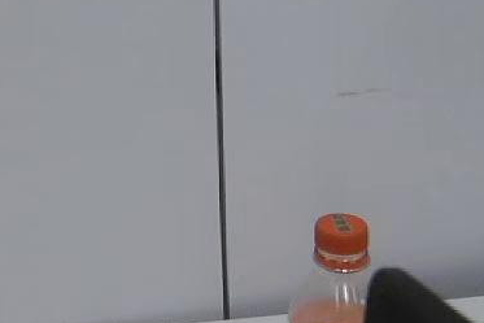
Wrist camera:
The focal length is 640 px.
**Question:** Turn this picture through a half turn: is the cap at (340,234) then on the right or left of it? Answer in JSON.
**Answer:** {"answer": "left"}

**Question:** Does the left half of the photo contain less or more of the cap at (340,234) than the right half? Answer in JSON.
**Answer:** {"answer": "less"}

